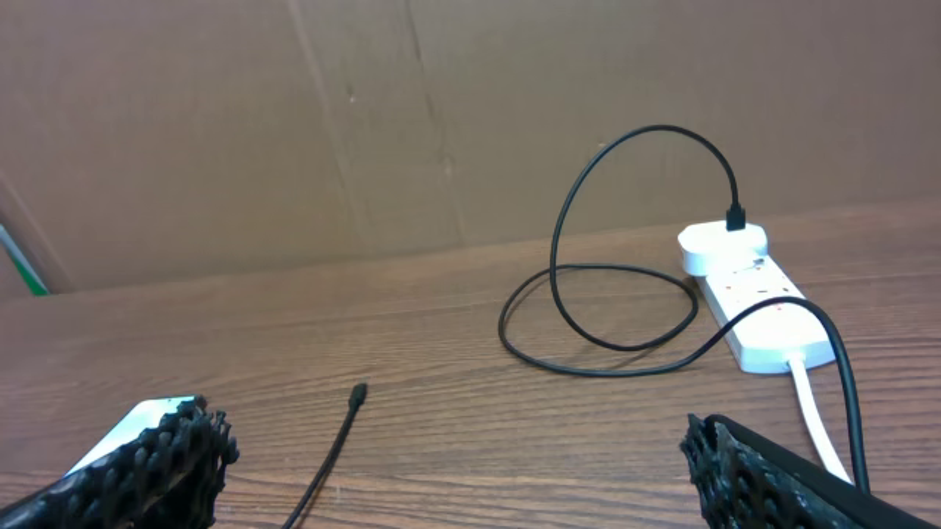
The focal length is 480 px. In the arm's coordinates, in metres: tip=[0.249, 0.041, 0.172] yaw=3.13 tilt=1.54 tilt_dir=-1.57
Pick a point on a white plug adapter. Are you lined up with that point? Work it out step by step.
White plug adapter: pixel (740, 276)
Where the gripper would land if lowered straight down: below the picture
Gap right in the picture ≈ 0.200 m
Gap up in the picture ≈ 0.287 m
Picture right, in the arm's axes = (cos(yaw), sin(yaw)) = (cos(3.13), sin(3.13)) = (-1.000, 0.012)
Picture up, in the arm's axes = (-sin(yaw), cos(yaw)) = (-0.012, -1.000)
Move = gap right × picture right + gap up × picture up = 0.200 × (-1.000, 0.012) + 0.287 × (-0.012, -1.000) = (-0.203, -0.285) m
New position = tip + move = (0.249, 0.041) + (-0.203, -0.285) = (0.046, -0.244) m
Length of the move = √((-0.203)² + (-0.285)²) = 0.350 m
Lined up (within 0.02 m)? 0.350 ≥ 0.02, so no
